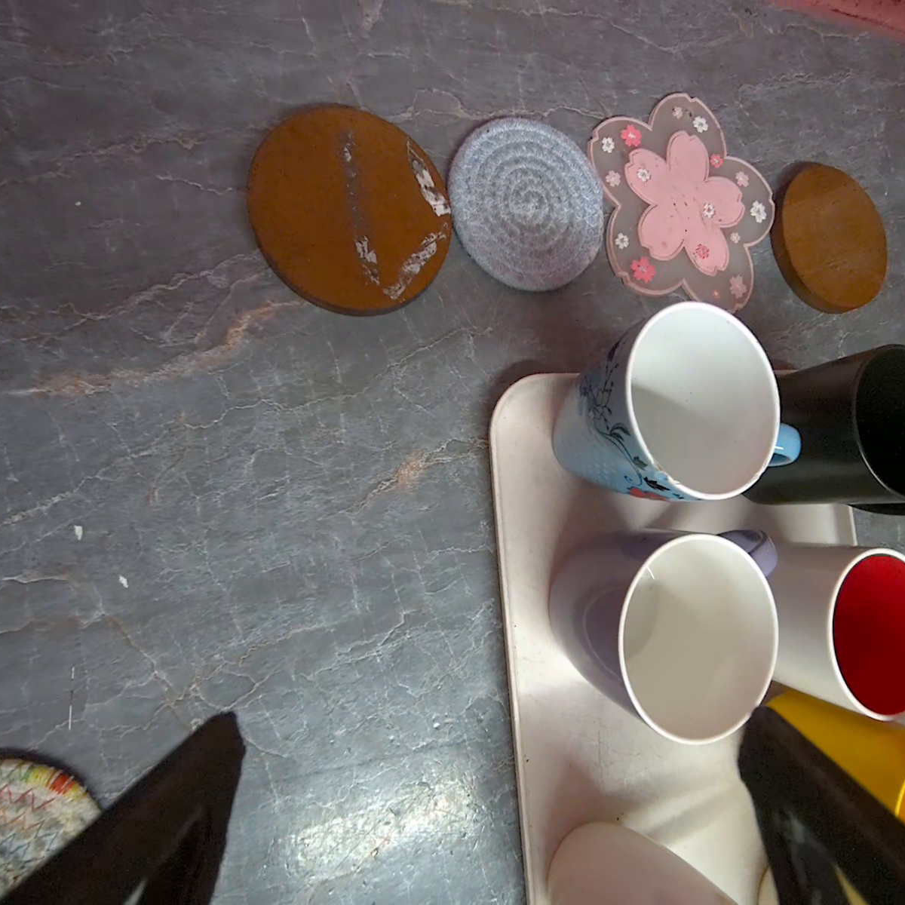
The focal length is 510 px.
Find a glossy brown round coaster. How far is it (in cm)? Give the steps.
Position in the image: (348, 205)
Edges: (280, 278), (415, 143)
Span in pixels = √((415 - 280)² + (278 - 143)²) = 191 px
True span ≈ 10.9 cm
Distance = focal length × true span / span in pixels = 510 × 10.9 / 191 = 29.1 cm
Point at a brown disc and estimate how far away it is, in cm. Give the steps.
Position in the image: (831, 246)
Edges: (829, 167), (829, 312)
Span in pixels = 312 - 167 = 145 px
True span ≈ 11.2 cm
Distance = focal length × true span / span in pixels = 510 × 11.2 / 145 = 39.4 cm
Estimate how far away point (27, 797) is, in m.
0.22
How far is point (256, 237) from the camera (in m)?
0.27
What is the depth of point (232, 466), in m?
0.26
